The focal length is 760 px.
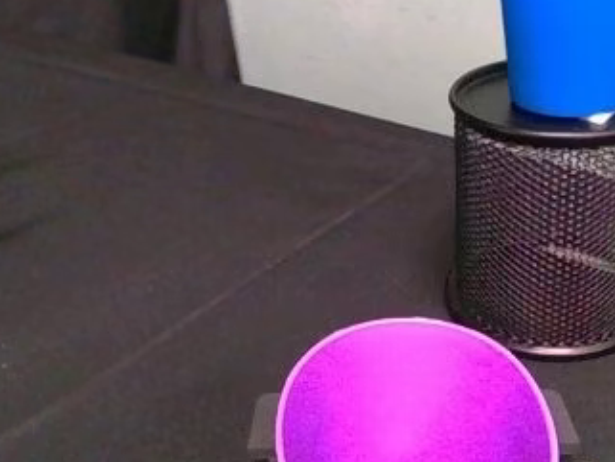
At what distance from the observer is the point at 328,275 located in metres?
0.368

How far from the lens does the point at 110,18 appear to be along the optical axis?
3.081ft

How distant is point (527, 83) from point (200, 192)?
0.787 feet

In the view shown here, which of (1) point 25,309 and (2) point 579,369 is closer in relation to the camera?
(2) point 579,369

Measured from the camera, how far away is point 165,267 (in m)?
0.388

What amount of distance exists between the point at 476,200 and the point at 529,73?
2.05 inches

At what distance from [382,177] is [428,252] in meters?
0.091

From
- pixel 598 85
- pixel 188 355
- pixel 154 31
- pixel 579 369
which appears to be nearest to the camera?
pixel 598 85

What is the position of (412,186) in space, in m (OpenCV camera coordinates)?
(0.062, -0.026, 0.440)

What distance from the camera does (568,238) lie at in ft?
0.897

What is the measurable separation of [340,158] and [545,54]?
0.234 metres

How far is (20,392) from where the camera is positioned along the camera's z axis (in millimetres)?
314

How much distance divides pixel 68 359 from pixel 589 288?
0.708 feet

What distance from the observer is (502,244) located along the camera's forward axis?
28.7 cm

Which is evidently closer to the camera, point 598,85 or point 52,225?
point 598,85

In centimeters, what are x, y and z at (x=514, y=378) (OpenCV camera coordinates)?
(4.2, 3.0, 15.3)

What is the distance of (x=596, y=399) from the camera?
0.278m

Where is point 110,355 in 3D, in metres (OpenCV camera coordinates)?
(-0.083, 0.052, 0.329)

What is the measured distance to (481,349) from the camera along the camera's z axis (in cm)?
15.7

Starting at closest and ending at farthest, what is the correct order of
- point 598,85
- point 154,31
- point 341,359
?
1. point 341,359
2. point 598,85
3. point 154,31

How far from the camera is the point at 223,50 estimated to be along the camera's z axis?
1064mm

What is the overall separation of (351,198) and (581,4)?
0.211 metres

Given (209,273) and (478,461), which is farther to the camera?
(209,273)
